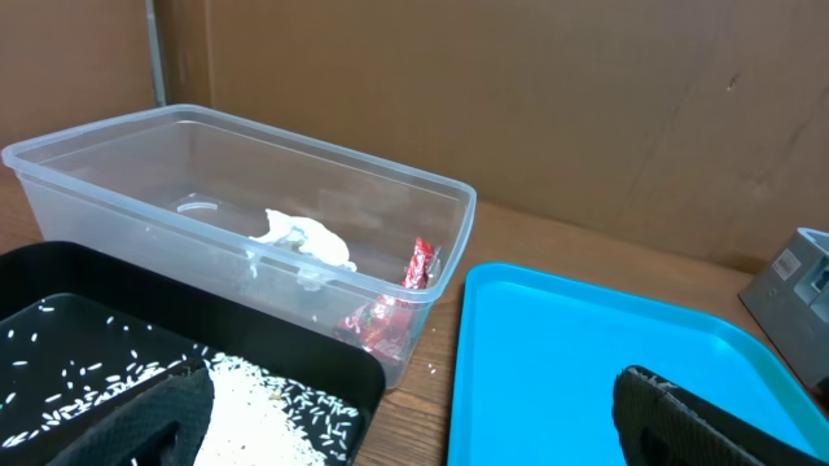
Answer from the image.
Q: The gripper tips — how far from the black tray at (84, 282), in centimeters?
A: 31.9 cm
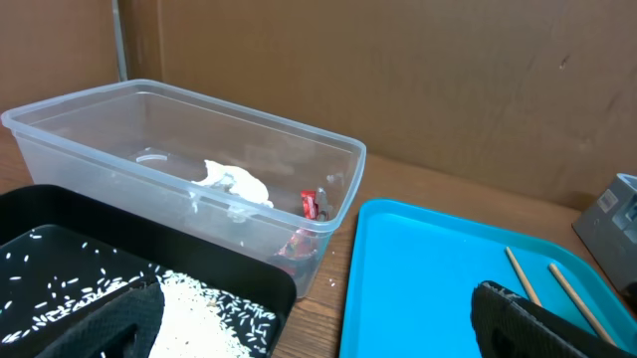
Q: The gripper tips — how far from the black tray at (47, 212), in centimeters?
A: 33.0 cm
